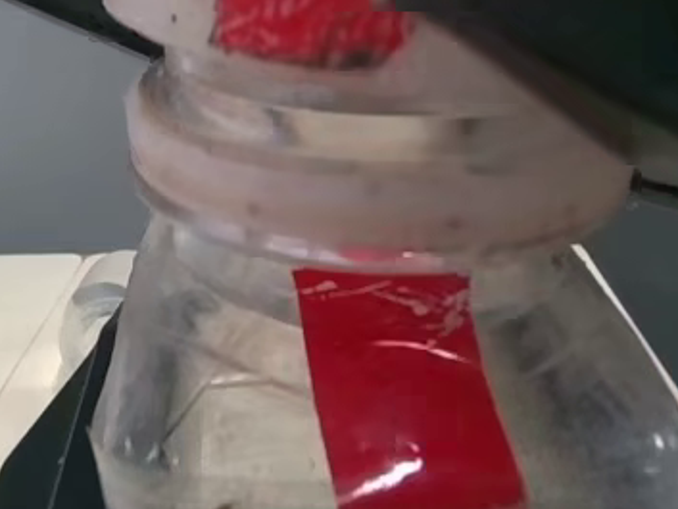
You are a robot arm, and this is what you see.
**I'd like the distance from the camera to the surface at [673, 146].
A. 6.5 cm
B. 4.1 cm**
A. 6.5 cm

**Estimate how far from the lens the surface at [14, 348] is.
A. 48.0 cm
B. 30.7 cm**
A. 48.0 cm

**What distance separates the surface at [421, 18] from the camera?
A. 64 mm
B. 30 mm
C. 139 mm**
A. 64 mm

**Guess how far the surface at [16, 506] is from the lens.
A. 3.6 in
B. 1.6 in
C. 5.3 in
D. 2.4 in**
D. 2.4 in

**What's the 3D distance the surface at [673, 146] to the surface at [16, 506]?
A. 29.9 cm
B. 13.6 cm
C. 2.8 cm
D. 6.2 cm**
D. 6.2 cm

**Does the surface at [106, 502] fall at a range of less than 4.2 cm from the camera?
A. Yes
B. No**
B. No

